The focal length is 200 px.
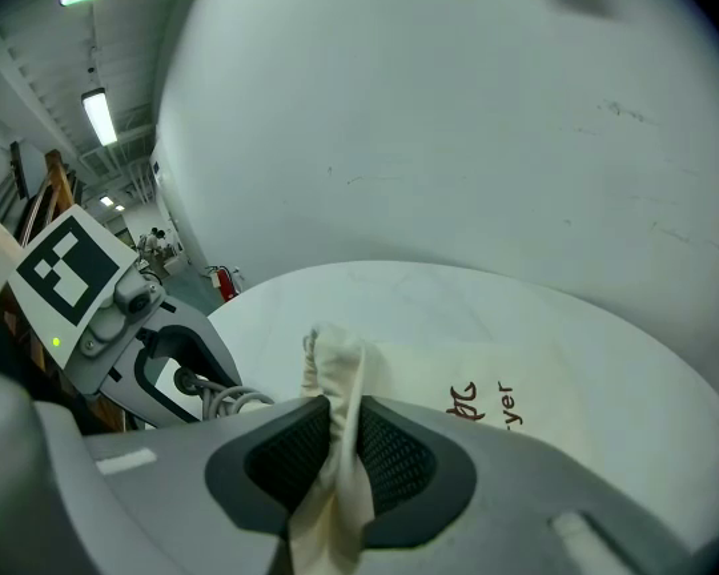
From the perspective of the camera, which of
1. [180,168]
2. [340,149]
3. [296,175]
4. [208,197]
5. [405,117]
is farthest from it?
[180,168]

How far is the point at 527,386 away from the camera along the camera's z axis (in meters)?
0.165

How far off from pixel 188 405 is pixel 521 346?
45.2cm

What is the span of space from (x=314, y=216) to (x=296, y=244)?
0.178 metres

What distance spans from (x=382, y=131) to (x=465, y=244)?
0.278 meters

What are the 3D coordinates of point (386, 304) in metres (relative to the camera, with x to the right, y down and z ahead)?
(0.045, 0.027, 0.329)

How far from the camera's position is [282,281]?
0.459 m

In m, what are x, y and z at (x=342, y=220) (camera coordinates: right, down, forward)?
(-0.044, -0.184, 0.536)

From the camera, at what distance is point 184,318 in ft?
0.461

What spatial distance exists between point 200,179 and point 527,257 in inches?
67.32

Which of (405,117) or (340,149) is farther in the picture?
(340,149)

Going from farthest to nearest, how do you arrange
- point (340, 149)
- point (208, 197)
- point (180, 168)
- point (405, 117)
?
point (180, 168), point (208, 197), point (340, 149), point (405, 117)

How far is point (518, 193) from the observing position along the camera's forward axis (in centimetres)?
26.8

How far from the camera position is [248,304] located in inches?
15.67

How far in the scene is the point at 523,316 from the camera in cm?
25.6

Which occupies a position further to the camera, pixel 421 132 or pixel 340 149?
pixel 340 149

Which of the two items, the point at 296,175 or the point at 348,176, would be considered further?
the point at 296,175

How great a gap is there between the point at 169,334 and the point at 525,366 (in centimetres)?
36.3

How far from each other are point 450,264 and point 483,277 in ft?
0.254

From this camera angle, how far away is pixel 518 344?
220 millimetres

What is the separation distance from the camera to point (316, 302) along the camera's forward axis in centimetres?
36.4

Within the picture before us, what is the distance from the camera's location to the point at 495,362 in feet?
0.637

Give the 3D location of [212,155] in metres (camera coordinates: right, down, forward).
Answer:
(-0.759, -0.713, 0.804)
